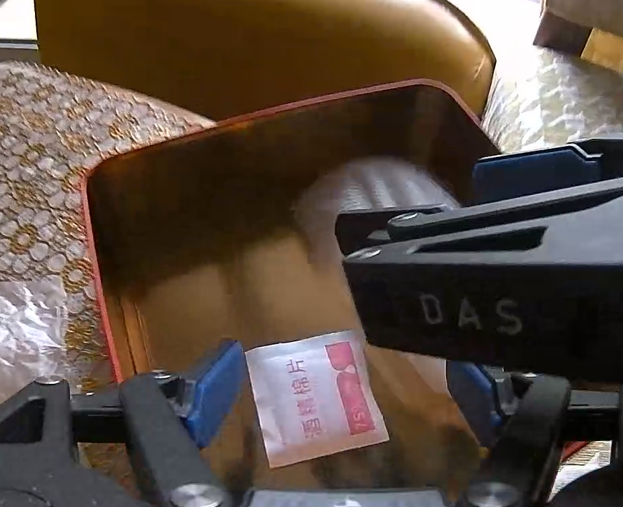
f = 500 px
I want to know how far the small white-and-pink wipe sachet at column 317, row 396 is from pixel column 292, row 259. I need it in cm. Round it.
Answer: 7 centimeters
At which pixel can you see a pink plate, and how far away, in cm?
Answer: I don't see any pink plate in this image.
